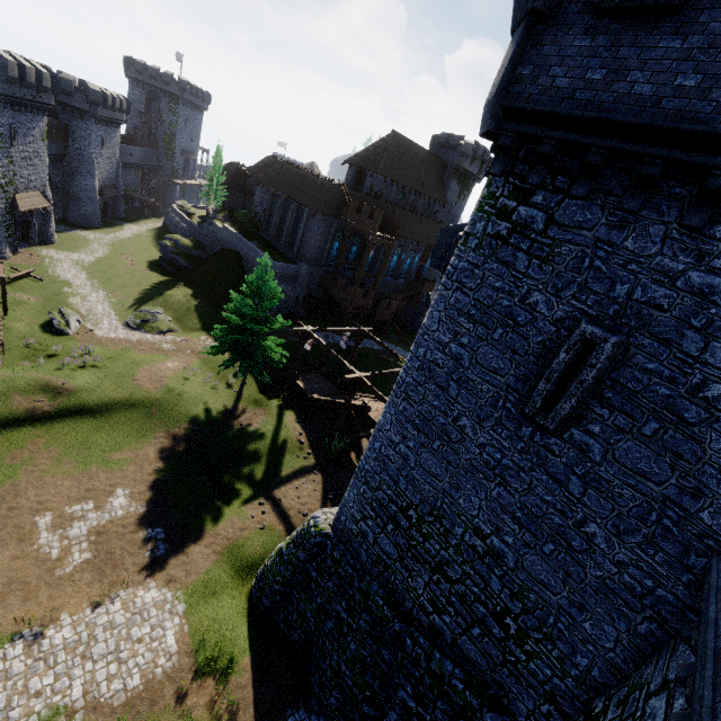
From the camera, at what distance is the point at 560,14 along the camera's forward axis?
23.2ft

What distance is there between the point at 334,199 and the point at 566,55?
117 ft

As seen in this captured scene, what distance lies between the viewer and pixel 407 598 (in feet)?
37.5

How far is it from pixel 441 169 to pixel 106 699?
202 feet

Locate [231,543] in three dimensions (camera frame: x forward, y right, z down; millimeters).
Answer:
(17766, -6357, 9022)

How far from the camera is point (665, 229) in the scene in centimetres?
652

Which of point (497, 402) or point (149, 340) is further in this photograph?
point (149, 340)

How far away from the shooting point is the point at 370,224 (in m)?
36.8

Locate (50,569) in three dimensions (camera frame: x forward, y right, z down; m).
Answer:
(14.54, -12.52, 8.43)

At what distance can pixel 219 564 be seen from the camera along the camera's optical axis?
1666 cm

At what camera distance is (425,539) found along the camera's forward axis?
10.8 m

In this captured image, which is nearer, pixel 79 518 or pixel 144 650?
pixel 144 650

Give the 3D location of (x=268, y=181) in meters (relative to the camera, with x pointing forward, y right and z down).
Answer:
(45.81, -11.67, -22.69)

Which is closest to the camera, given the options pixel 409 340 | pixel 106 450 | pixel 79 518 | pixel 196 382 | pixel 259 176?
pixel 79 518

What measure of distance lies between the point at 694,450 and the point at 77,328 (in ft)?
123

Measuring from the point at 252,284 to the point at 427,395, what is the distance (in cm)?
1760

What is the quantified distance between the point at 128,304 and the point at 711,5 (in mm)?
41644

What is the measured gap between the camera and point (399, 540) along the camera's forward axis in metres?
11.5

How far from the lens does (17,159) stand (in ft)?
115

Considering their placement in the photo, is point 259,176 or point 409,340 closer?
point 259,176

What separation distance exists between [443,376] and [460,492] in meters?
3.19

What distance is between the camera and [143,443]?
21.8m

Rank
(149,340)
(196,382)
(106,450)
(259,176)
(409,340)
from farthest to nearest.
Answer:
1. (409,340)
2. (259,176)
3. (149,340)
4. (196,382)
5. (106,450)
